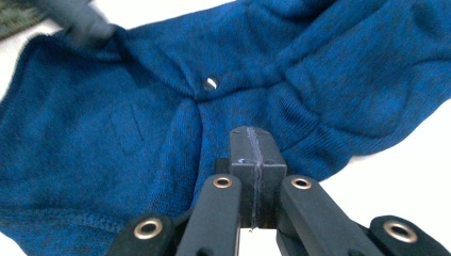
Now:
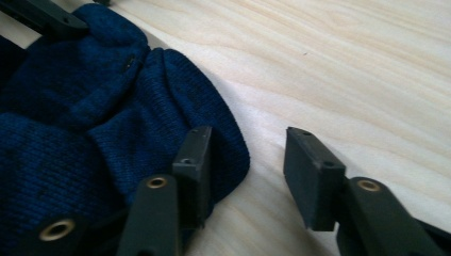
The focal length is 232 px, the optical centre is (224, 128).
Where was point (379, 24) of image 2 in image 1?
out of view
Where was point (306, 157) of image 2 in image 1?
on the gripper
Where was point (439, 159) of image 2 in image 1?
out of view
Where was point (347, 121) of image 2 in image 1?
out of view
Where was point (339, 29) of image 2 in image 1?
out of view
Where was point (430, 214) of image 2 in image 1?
out of view
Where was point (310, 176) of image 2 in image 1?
on the gripper
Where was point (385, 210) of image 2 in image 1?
on the gripper
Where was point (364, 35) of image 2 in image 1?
out of view
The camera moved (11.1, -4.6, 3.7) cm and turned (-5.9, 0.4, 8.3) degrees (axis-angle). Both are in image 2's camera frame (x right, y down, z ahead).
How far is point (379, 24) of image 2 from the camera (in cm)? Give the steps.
Same point in image 1: out of view, so can't triangulate
Depth ≈ 13.7 cm
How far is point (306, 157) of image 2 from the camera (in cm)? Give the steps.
Same point in image 1: it moves with the camera, so can't triangulate
Depth ≈ 7.5 cm
